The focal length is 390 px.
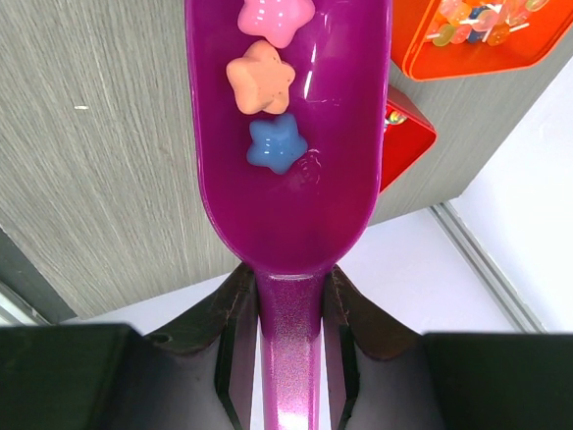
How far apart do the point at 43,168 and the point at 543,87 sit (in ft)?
2.08

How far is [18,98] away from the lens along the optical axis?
0.850ft

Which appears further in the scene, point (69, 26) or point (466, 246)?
point (466, 246)

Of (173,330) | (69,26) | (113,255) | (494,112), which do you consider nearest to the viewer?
(173,330)

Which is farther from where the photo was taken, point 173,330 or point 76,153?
point 76,153

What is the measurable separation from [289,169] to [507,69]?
0.34m

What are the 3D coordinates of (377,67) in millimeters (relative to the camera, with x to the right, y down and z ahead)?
(28, -46, 117)

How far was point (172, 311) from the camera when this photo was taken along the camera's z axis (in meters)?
0.58

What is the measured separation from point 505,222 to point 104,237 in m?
0.65

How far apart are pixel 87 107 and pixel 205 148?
20.7 centimetres

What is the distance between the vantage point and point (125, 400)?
0.04m

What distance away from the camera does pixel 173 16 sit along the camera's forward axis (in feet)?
0.84

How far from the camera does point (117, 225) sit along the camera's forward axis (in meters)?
0.41

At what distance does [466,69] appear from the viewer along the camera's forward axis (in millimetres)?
352

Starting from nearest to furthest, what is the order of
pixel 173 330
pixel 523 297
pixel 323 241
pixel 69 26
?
pixel 173 330
pixel 323 241
pixel 69 26
pixel 523 297

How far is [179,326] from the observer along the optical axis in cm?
7.9

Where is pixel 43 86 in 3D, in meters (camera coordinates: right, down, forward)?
(-0.162, -0.086, 0.260)

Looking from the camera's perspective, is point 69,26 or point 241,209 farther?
point 69,26

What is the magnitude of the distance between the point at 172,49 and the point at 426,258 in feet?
2.02

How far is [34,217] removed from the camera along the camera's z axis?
350mm

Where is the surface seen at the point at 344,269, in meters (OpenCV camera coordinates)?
(0.105, 0.098, 0.689)

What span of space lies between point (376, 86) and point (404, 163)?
1.121 feet

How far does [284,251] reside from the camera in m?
0.13
